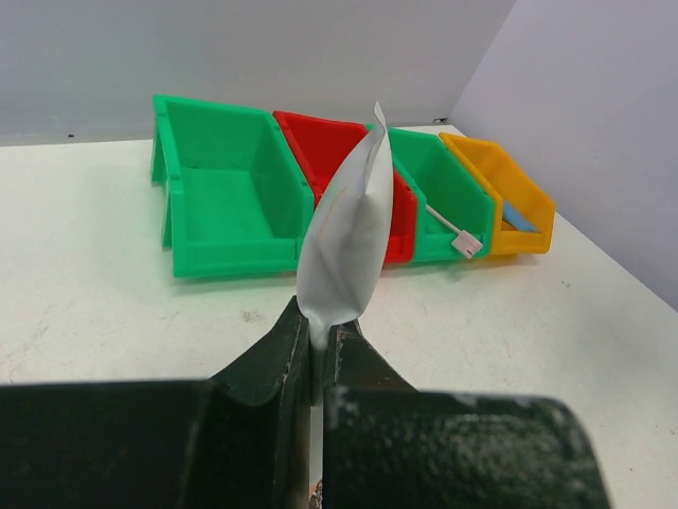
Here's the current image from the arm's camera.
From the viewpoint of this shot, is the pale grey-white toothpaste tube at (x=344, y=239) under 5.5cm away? no
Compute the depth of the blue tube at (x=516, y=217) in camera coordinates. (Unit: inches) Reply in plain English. Relative to the camera, the blue tube at (x=516, y=217) sits at a depth of 22.2in.
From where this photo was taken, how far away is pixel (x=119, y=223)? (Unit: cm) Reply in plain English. Measured from the camera, pixel (x=119, y=223) is 37.3cm away.
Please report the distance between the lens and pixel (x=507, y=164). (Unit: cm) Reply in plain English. In camera coordinates, pixel (x=507, y=164) has a depth of 60.1cm.
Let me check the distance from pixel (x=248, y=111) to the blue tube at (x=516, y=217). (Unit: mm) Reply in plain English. Measured point to point, pixel (x=248, y=111) and the blue tube at (x=516, y=217) are 374mm apart.
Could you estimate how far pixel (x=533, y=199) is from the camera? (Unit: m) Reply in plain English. Looking through the camera, pixel (x=533, y=199) is about 0.567m away.
